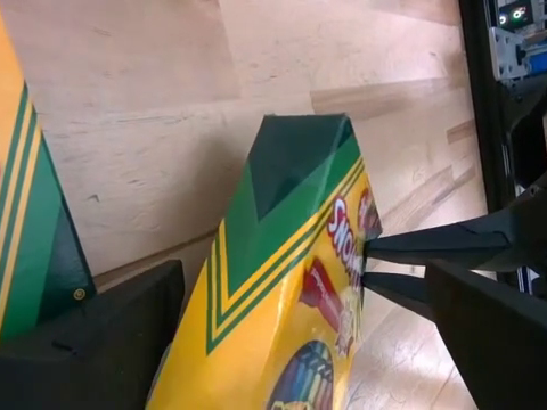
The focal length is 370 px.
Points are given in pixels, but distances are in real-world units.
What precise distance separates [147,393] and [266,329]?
32mm

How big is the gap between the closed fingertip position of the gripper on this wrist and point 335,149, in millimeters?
37

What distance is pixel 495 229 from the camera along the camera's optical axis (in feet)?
0.465

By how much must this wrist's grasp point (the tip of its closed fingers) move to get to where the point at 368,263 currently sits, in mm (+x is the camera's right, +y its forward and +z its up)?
(34, 62, -7)

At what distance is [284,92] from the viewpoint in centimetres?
15.6

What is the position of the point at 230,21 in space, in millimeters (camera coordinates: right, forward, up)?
(-16, 135, 67)

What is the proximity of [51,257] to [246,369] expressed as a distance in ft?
0.160

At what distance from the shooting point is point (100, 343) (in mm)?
64

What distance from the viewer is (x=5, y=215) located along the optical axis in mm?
74

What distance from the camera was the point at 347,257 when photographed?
0.395 ft

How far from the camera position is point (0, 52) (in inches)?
2.96

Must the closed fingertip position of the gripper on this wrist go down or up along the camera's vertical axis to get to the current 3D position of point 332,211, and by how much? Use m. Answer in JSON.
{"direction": "up", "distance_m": 0.018}

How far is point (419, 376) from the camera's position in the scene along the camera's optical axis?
24.2 centimetres

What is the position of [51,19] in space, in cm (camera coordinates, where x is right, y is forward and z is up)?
(-5.5, 9.1, 4.6)

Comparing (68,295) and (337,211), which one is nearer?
(68,295)

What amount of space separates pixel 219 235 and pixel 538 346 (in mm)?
71

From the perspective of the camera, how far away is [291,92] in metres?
0.159

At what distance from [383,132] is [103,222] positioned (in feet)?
0.565

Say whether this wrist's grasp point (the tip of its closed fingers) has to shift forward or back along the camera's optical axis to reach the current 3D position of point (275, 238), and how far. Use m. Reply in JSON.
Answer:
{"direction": "back", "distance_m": 0.020}

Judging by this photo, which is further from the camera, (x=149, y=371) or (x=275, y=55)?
(x=275, y=55)

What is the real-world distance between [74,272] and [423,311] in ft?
0.408

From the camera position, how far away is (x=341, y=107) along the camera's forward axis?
0.616 ft

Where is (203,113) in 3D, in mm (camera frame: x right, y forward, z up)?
(-24, 124, 31)

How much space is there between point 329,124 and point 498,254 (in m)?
0.094

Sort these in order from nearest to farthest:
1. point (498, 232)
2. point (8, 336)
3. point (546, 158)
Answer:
point (8, 336) → point (498, 232) → point (546, 158)

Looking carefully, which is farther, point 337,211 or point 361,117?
point 361,117

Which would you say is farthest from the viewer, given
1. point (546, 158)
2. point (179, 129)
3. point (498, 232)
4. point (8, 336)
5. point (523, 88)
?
point (523, 88)
